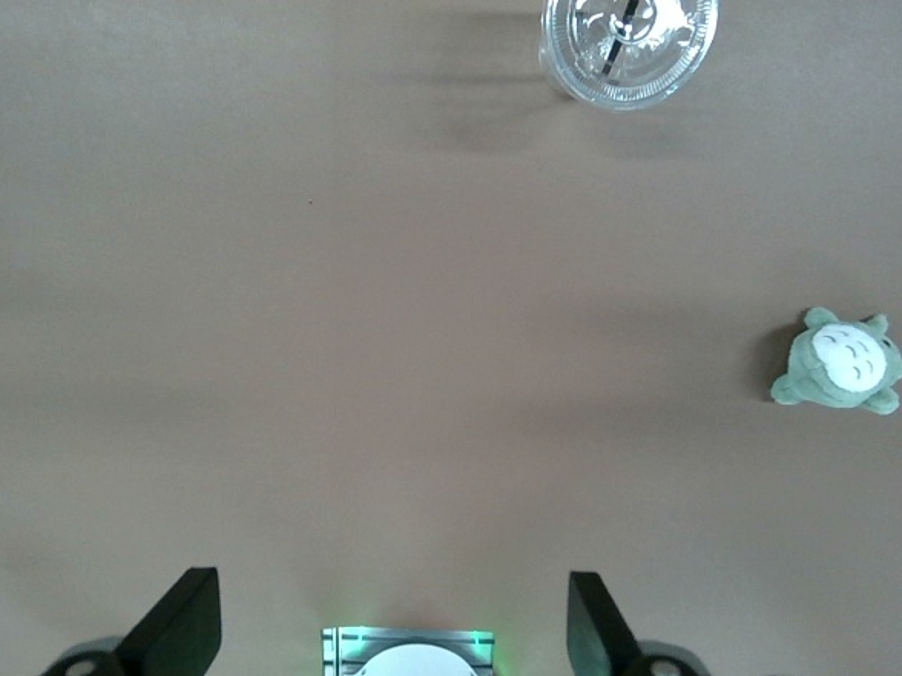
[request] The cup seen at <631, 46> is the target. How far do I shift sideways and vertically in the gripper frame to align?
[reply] 127 mm to the right, then 230 mm up
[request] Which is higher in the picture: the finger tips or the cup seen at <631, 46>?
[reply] the cup seen at <631, 46>
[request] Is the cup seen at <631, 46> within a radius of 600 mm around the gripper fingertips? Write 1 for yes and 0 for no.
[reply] 1
